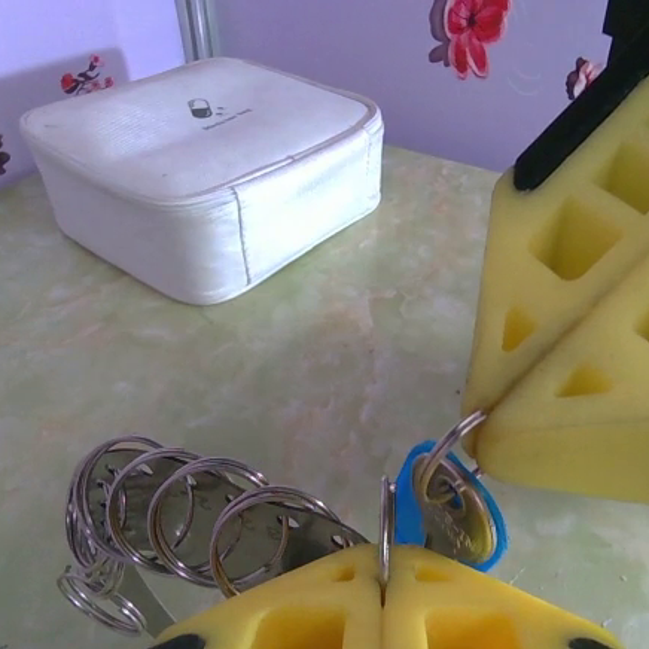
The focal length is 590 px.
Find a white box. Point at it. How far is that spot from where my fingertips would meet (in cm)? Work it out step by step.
Where the fingertips would meet: at (383, 539), depth ≈ 9.5 cm
White box: at (200, 174), depth ≈ 42.3 cm
Forward = object depth - fingertip depth = 42.3 - 9.5 = 32.8 cm
Right of the fingertips ≈ -12.9 cm
Down from the fingertips ≈ -16.2 cm
Total distance = sqrt(forward^2 + right^2 + down^2) = sqrt(32.8^2 + (-12.9)^2 + (-16.2)^2) = 38.8 cm
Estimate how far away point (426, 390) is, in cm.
40.6
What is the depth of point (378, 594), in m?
0.074
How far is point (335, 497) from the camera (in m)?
0.339
